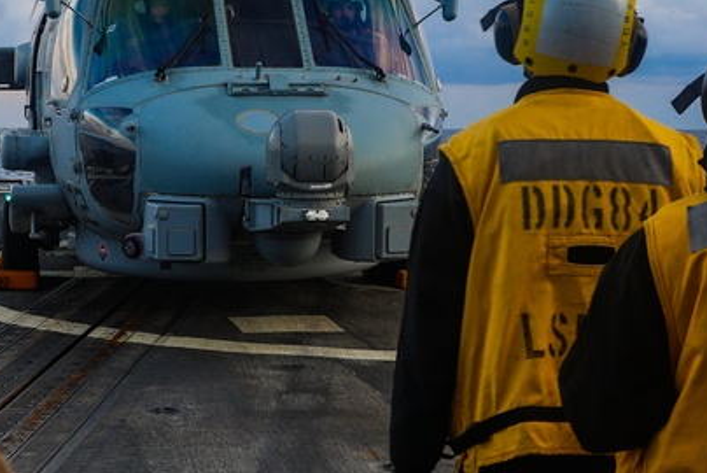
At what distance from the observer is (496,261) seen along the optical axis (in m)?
3.48

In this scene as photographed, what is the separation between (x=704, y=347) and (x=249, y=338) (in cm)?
741

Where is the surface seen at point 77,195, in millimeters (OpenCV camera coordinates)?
(-2056, -302, 10467)

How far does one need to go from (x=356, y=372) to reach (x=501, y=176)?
5425 mm

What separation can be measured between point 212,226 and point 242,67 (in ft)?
4.09

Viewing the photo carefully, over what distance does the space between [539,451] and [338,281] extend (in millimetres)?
9342

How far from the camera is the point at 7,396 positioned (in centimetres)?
787

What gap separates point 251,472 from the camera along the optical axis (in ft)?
21.3

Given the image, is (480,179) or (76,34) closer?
(480,179)

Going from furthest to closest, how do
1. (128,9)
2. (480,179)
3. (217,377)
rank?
(128,9) > (217,377) > (480,179)

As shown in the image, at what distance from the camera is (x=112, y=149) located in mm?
9899

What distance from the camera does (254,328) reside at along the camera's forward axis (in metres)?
10.3

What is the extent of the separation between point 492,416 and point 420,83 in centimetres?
765

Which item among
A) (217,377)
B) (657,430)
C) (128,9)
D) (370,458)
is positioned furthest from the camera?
(128,9)

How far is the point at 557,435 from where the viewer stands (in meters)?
3.37

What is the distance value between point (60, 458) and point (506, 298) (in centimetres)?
372

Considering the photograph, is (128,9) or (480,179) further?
(128,9)

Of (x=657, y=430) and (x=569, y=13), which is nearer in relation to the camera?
(x=657, y=430)

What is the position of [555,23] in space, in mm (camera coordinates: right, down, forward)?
(507, -537, 3616)

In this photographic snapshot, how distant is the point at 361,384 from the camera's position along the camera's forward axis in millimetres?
8439

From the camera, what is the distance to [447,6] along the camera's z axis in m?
11.3

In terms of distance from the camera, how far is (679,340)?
269 cm

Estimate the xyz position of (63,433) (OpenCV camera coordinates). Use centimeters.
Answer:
(-145, 99, 708)
